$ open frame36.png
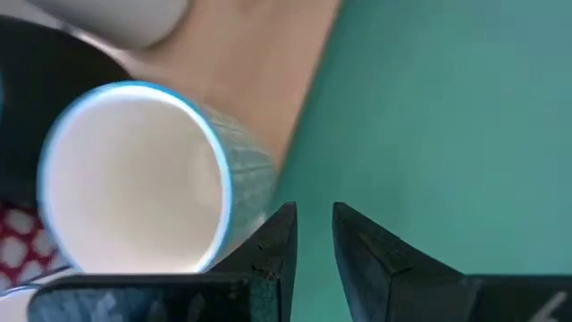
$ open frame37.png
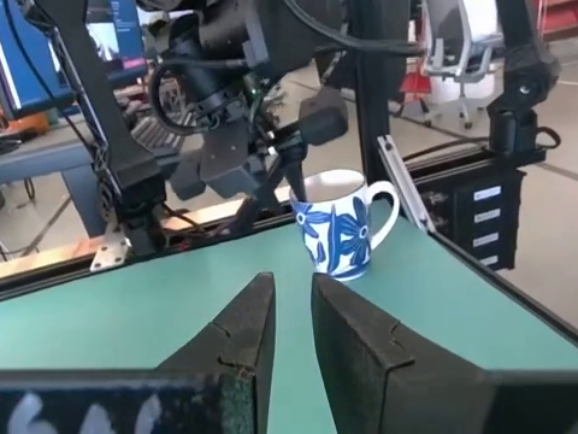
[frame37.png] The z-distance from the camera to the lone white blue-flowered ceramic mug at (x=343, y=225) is 0.406 meters.
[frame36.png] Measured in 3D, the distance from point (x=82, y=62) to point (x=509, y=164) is 0.289 meters.
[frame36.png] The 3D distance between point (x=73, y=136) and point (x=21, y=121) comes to 0.044 meters.
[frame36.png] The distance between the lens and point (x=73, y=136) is 0.113 meters.
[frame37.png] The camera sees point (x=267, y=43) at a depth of 0.260 meters.
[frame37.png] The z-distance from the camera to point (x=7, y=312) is 0.491 meters.
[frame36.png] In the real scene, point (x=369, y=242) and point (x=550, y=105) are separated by 0.221 meters, point to point.
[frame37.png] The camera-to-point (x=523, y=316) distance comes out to 0.361 meters.
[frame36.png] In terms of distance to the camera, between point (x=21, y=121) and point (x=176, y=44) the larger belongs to point (x=176, y=44).
